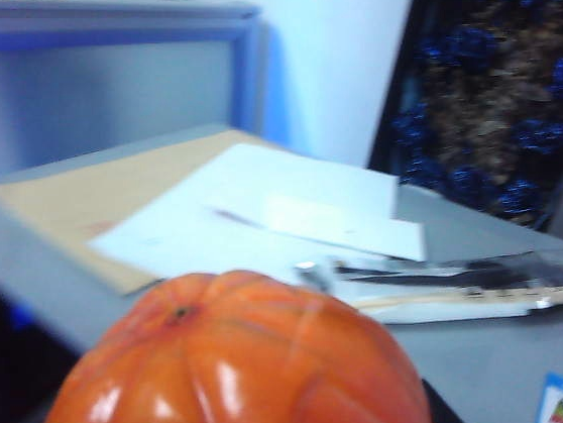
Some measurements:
Find the real distance, not the image one, between the spot at pixel (283,6) and the spot at pixel (139,272). Report lengths in cm. Tell me briefly. roughly 62.6 cm
Determine the additional camera distance of the spot at pixel (510,95) over the spot at pixel (142,392). Report lengths in cm. Tell me briefly. 42.5 cm, approximately.
Camera distance of the spot at pixel (33,232)? Report lengths in cm. Tell me briefly. About 26.1 cm from the camera.
Find the depth of the spot at pixel (328,397). Report lengths in cm. Tell me briefly. 6.8 cm.
